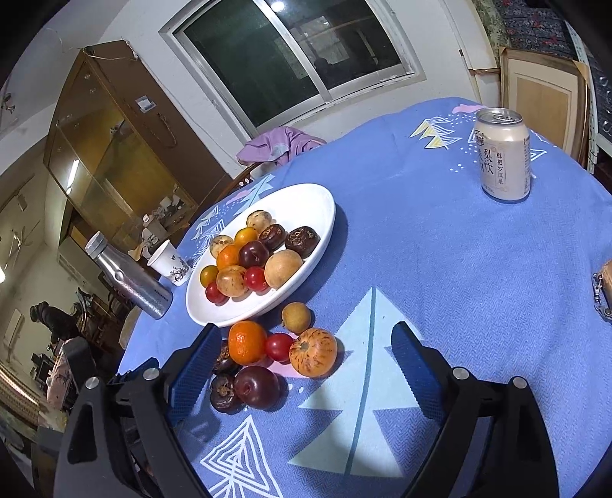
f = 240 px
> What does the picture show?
A gripper reaches over a table with a patterned blue cloth, where assorted fruits sit on and beside a white plate, with a can, a metal bottle and a cup nearby.
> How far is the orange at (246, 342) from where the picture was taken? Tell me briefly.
It's about 20 cm away.
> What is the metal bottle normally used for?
Holding drinks
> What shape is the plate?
The plate is oval.
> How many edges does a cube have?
A cube has twelve edges.
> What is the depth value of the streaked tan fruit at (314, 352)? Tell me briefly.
Somewhere near 17 cm.
